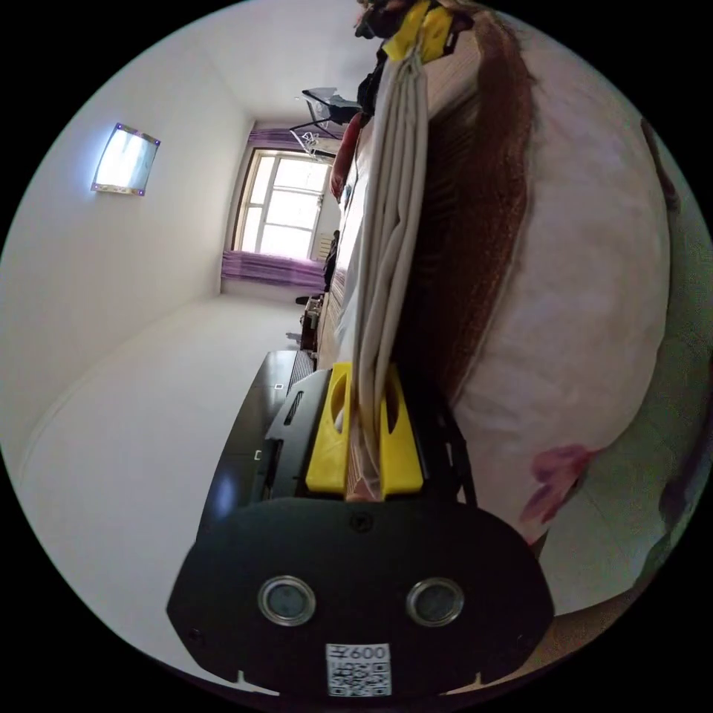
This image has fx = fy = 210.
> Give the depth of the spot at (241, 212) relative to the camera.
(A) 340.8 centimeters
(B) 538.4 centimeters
A
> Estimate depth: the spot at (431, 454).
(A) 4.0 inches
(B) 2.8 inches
B
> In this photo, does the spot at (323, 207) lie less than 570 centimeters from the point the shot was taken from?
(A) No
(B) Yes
B
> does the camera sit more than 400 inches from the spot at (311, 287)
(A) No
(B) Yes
A
